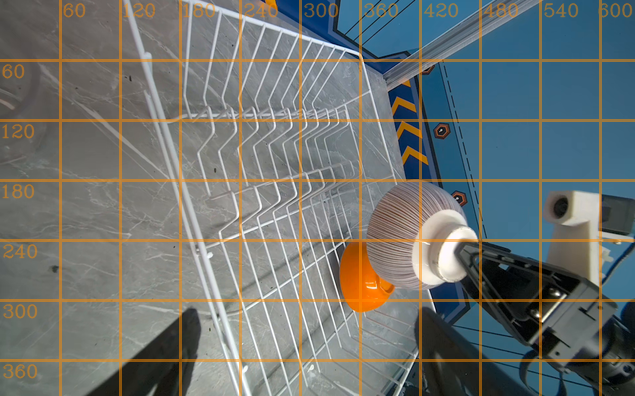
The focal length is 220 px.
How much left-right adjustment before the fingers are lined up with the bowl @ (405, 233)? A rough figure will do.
Right by 91 millimetres

